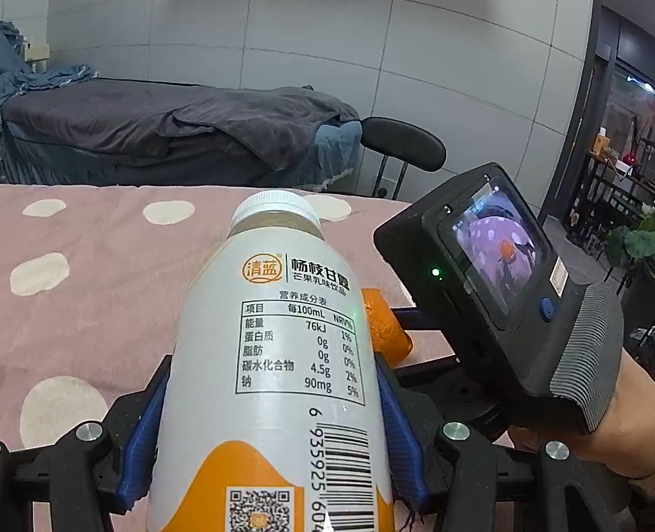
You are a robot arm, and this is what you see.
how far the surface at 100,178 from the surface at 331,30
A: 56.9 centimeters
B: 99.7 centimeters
B

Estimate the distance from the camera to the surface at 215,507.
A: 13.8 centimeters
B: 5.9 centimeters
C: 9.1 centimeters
B

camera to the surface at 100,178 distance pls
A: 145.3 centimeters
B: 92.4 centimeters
B

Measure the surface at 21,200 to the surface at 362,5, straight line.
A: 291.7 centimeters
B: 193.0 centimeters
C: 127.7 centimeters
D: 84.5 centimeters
C

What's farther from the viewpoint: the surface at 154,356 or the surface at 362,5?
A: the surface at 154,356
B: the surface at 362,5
B

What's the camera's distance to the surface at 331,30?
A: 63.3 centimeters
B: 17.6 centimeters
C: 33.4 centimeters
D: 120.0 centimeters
D

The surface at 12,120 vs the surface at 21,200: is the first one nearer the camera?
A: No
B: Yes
A

